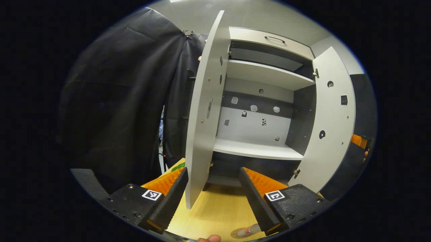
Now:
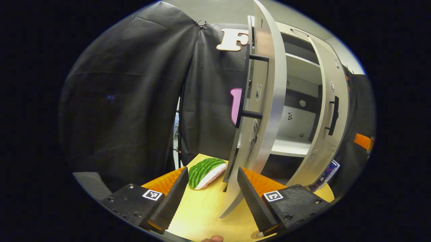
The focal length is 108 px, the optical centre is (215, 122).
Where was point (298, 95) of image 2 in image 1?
[272, 102]
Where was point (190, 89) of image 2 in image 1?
[173, 99]
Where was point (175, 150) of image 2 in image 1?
[160, 154]
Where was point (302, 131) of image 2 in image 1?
[278, 136]
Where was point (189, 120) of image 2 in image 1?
[172, 127]
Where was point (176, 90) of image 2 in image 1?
[161, 100]
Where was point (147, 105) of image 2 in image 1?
[135, 113]
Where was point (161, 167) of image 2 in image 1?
[147, 169]
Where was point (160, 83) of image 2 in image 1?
[147, 93]
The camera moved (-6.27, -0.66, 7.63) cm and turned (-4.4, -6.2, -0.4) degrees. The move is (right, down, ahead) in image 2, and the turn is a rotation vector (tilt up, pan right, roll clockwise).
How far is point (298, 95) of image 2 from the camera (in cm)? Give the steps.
In image 1: (272, 102)
Lens distortion: too large to triangulate
Depth by eye ≈ 48.0 cm
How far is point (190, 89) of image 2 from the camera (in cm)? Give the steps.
In image 1: (173, 99)
Lens distortion: too large to triangulate
Depth by eye ≈ 69.9 cm
